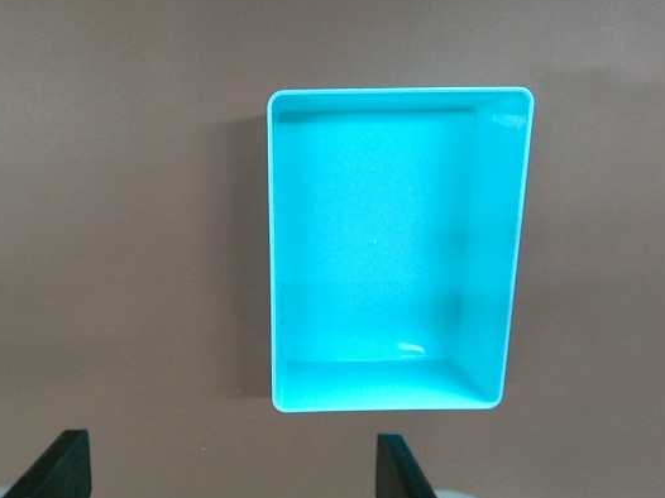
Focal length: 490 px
* **fingertips to the turquoise bin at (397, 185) along approach axis:** 401 mm
* **the turquoise bin lateral position vs fingertips:** 159 mm to the right
